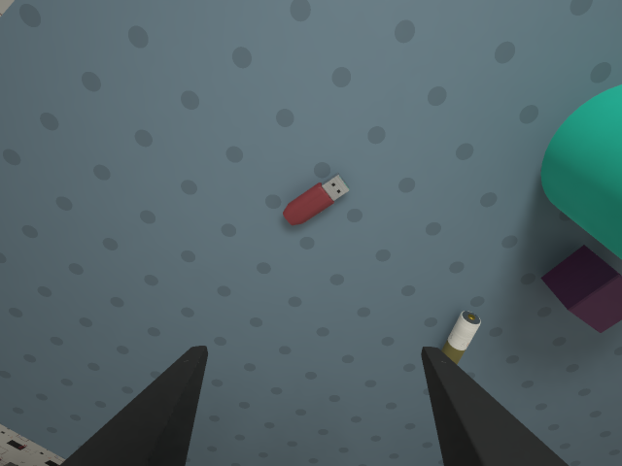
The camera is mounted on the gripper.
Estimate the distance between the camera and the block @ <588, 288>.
21.9 centimeters

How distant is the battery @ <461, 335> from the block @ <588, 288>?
8.3 centimeters

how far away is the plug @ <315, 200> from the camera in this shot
21.4 centimeters

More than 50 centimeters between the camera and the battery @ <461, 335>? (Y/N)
N

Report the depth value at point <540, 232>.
23.4 centimeters

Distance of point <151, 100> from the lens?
19.7 centimeters

